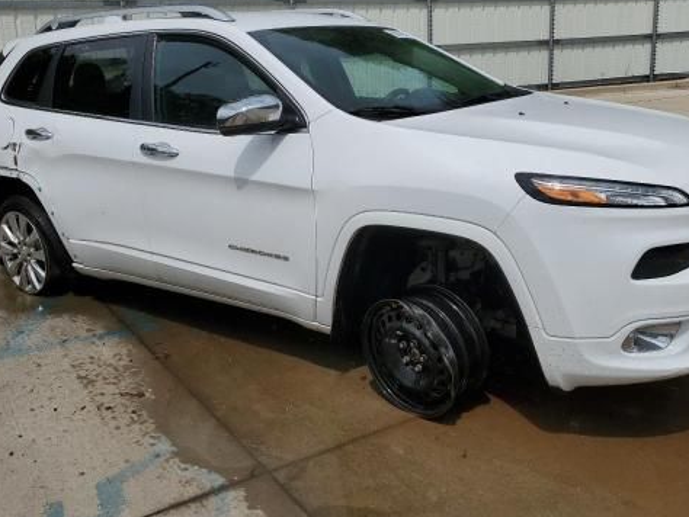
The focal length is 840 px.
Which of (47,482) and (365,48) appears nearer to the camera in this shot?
(47,482)

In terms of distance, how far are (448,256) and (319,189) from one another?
624mm

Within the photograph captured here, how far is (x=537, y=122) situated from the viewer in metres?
3.51

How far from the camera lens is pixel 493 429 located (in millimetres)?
3557

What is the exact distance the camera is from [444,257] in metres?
3.60

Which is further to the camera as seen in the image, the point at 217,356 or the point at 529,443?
the point at 217,356

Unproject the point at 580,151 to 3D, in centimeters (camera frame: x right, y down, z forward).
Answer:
(88, -40, 311)

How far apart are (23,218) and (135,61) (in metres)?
1.38

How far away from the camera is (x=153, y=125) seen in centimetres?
424

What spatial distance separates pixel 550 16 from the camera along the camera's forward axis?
16.4 metres

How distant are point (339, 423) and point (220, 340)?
115cm

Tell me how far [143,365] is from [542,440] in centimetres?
203

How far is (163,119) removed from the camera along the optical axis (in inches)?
166

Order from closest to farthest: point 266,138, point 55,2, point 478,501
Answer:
point 478,501 → point 266,138 → point 55,2

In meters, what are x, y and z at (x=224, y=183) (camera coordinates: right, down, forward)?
(-0.56, -0.35, 3.89)

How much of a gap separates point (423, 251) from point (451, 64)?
140 cm

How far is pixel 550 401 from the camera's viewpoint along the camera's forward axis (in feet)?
12.4

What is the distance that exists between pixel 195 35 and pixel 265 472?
85.5 inches

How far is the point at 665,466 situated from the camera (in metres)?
3.25

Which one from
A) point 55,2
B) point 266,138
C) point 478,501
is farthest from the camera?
point 55,2

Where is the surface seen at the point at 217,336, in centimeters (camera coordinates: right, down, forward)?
(-69, 42, 461)

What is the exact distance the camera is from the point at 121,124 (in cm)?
440

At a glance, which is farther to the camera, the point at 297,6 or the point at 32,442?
the point at 297,6
